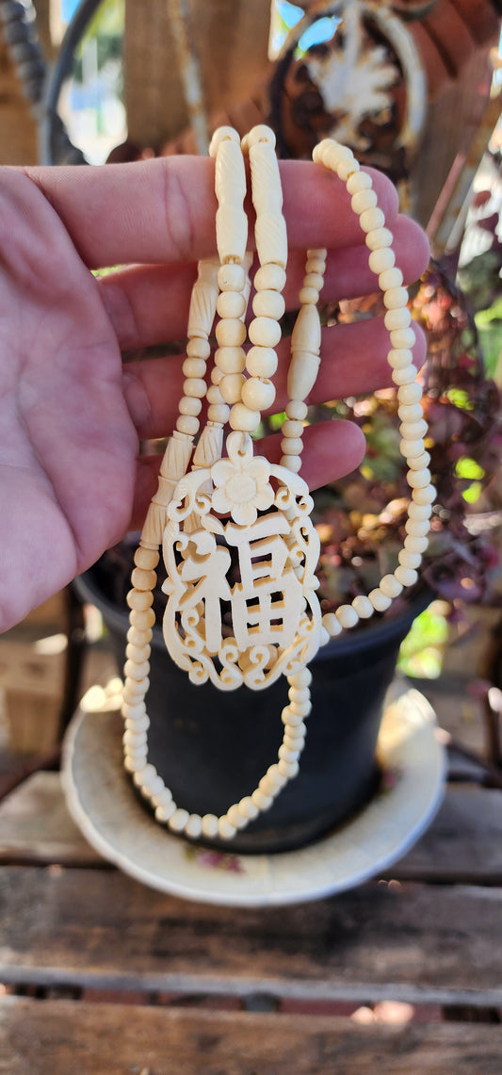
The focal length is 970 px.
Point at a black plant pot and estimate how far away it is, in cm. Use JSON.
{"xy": [252, 731], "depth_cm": 44.4}
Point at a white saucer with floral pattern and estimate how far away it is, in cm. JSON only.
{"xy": [259, 874], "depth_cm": 46.0}
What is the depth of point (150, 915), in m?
0.46
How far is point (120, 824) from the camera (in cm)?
48.2
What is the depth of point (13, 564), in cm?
34.5
